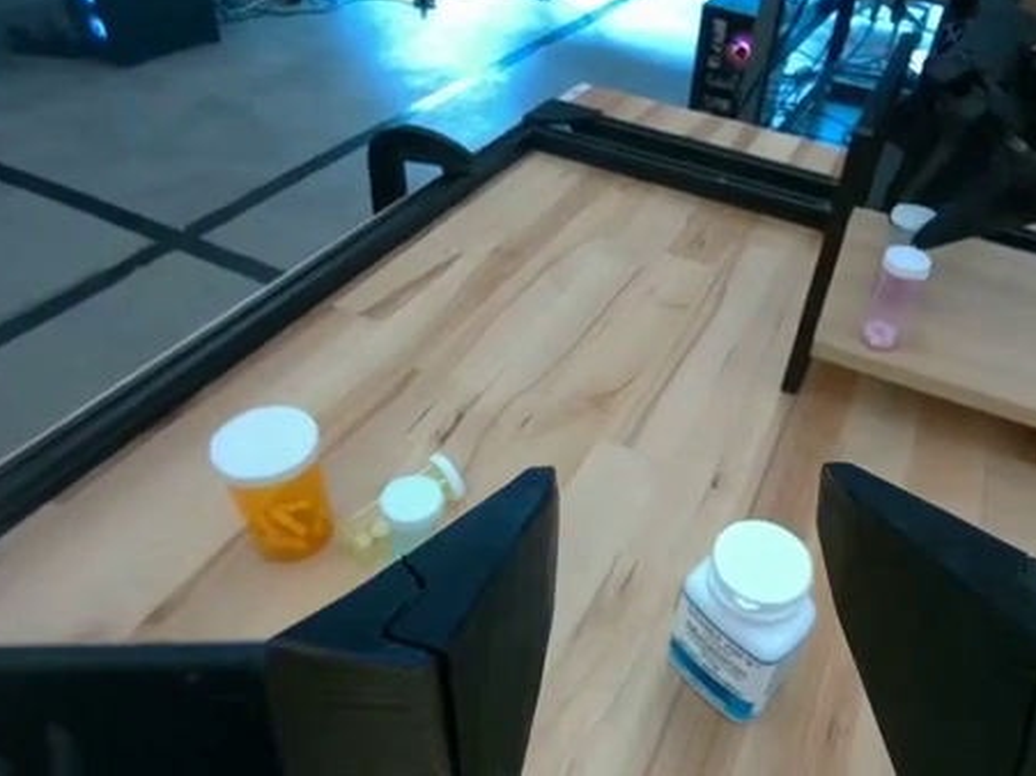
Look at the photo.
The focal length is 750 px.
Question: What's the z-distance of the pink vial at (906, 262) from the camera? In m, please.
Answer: about 0.424m

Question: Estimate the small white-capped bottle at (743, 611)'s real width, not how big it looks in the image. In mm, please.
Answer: about 51mm

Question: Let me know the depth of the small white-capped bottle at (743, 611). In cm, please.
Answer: about 28.0cm

